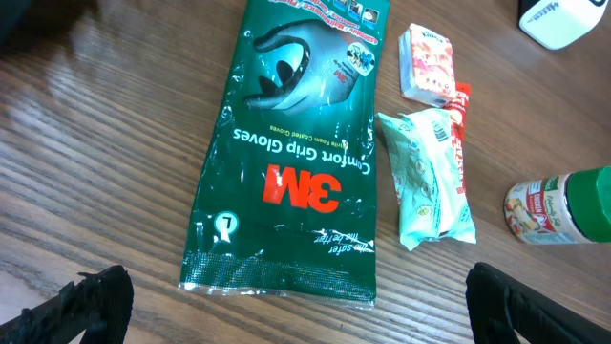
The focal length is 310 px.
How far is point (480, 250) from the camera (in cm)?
30.4
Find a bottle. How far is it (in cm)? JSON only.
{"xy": [557, 205], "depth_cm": 27.8}
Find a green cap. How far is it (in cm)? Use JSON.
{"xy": [588, 194], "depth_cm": 25.9}
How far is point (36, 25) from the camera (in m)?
0.205
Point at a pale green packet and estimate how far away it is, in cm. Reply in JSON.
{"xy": [435, 213], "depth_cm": 24.4}
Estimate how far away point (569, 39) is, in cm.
43.3
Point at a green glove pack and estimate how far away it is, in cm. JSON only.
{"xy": [281, 235], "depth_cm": 21.7}
